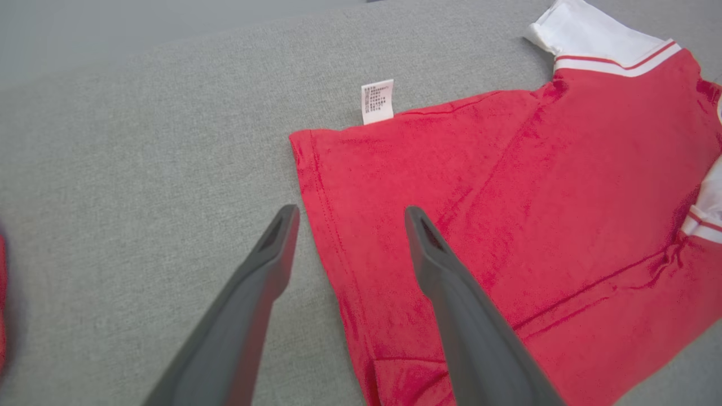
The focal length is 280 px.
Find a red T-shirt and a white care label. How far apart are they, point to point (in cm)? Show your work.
Red T-shirt: at (508, 197), depth ≈ 20.9 cm
White care label: at (377, 102), depth ≈ 22.8 cm
Difference in the image plane ≈ 12.6 cm
Depth difference = 22.8 - 20.9 = 1.9 cm
Straight-line distance = sqrt(difference in the image plane^2 + depth difference^2) = sqrt(12.6^2 + 1.9^2) = 12.7 cm
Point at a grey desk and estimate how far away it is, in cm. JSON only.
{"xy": [141, 141], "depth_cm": 22.3}
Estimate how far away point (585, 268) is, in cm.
19.6
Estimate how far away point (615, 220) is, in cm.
20.9
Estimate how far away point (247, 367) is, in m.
0.062
